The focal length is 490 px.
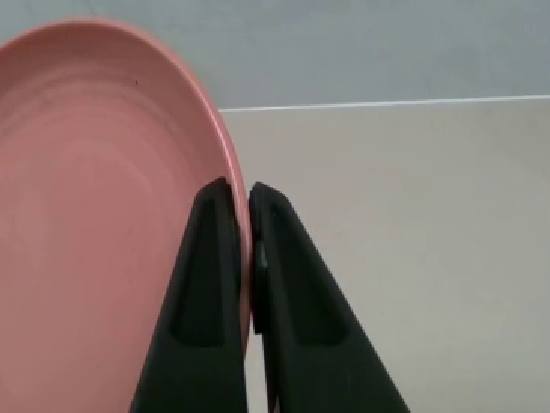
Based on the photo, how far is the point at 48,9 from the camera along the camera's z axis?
0.74 m

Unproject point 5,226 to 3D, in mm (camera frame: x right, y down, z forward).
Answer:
(-99, 8, 169)

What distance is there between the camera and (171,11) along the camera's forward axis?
69.5 centimetres

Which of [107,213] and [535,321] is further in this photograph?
[535,321]

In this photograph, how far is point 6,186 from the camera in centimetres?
17.1

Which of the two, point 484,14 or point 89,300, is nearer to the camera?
point 89,300

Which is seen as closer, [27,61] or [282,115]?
[27,61]

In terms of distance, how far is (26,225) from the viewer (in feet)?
0.55

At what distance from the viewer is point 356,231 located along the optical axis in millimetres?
498

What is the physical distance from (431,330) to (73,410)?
31.7 cm

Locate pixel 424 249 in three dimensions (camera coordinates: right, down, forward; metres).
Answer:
(0.132, 0.039, 0.465)

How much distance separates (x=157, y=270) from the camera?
5.70 inches

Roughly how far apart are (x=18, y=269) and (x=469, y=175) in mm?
475

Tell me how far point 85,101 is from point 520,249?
40.2cm

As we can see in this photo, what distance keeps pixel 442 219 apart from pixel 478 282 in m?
0.08

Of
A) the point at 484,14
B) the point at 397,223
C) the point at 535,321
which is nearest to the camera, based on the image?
the point at 535,321

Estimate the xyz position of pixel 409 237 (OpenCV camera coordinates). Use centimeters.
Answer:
(12.3, 2.9, 48.0)

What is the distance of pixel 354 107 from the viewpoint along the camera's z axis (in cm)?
69.2

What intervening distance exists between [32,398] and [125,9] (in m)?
0.68

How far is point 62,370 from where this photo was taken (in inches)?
5.80

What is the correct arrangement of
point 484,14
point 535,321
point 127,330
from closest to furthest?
1. point 127,330
2. point 535,321
3. point 484,14

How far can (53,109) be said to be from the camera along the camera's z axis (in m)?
0.17

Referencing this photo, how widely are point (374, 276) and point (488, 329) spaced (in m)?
0.10
